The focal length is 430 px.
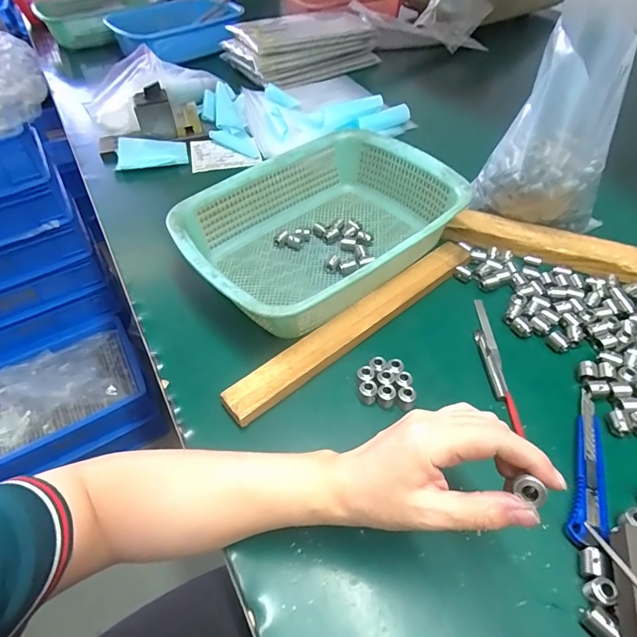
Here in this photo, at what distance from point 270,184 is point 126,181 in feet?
0.912

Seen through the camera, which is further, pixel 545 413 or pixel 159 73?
pixel 159 73

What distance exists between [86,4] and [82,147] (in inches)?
24.36

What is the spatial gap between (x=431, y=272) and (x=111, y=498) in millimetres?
372

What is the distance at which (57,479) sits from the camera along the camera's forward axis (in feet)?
1.032

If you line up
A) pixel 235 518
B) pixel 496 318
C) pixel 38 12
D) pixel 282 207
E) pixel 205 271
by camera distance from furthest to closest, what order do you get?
pixel 38 12
pixel 282 207
pixel 496 318
pixel 205 271
pixel 235 518

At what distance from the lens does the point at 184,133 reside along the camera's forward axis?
2.395ft

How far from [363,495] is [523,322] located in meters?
0.276

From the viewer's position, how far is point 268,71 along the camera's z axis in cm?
84.0

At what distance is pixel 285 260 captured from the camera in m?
0.521

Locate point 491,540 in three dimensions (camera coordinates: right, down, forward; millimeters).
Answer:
(127, 163, 317)

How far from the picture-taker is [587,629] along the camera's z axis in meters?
0.279

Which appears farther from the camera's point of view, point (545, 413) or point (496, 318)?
point (496, 318)

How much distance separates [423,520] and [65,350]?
115.1cm

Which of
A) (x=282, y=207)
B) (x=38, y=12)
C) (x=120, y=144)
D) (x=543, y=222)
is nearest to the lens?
(x=543, y=222)

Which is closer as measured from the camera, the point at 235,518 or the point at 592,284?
the point at 235,518

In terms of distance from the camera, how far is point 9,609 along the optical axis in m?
0.241

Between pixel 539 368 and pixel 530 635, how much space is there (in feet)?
0.759

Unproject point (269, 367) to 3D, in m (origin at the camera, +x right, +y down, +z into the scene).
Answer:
(-0.046, 0.046, 0.404)

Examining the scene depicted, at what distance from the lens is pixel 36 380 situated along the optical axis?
41.75 inches

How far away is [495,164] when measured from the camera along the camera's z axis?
51.1cm

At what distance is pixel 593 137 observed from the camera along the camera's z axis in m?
0.463

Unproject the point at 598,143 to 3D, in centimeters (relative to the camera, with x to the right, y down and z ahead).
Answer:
(30.0, -18.9, 46.5)
